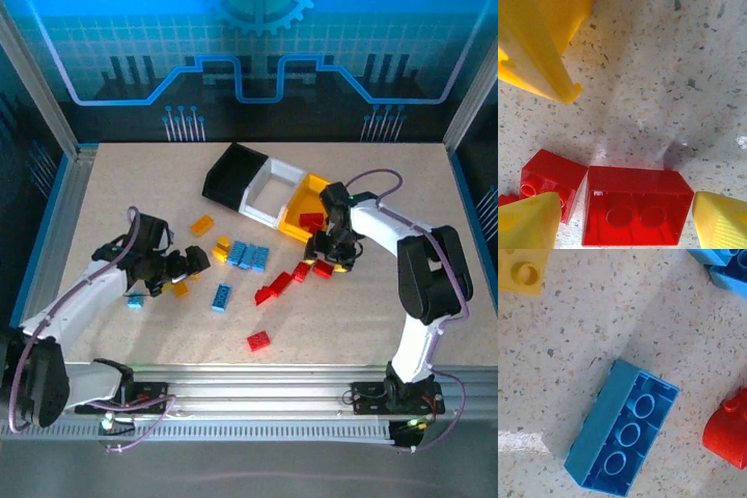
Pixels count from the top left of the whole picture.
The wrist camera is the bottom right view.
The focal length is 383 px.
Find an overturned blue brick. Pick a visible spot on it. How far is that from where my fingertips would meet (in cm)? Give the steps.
Where the fingertips would meet: at (591, 472), depth ~ 9.3 cm
Overturned blue brick: at (622, 427), depth ~ 18.8 cm
Ahead = object depth - fingertip depth = 18.8 - 9.3 = 9.5 cm
Right of the fingertips ~ 1.6 cm
Down from the fingertips ~ 1.3 cm
Distance = sqrt(ahead**2 + right**2 + down**2) = sqrt(9.5**2 + 1.6**2 + 1.3**2) = 9.7 cm
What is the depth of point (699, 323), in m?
0.227
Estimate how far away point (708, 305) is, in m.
0.227
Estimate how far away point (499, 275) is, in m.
0.145
